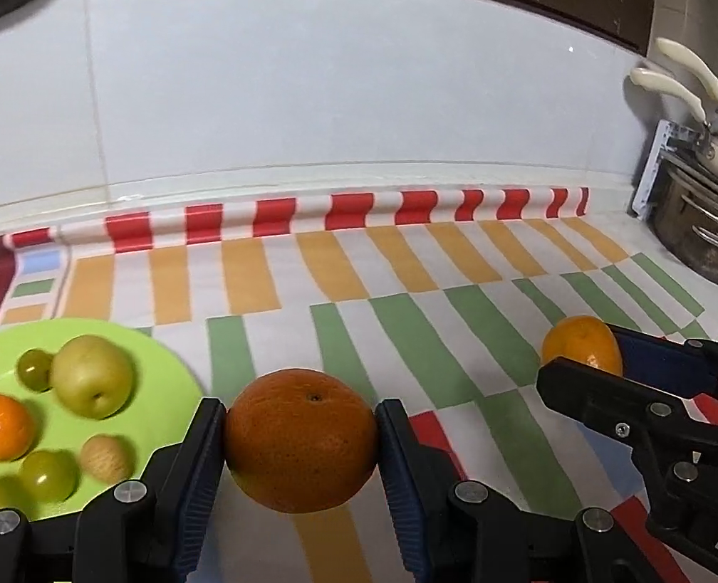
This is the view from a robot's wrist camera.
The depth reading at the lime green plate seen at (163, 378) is 9 in.
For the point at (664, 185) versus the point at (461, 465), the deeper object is the point at (664, 185).
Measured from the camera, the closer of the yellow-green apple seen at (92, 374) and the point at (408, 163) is the yellow-green apple seen at (92, 374).
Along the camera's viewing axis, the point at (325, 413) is 4 in out.
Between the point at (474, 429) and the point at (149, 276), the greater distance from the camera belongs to the point at (149, 276).
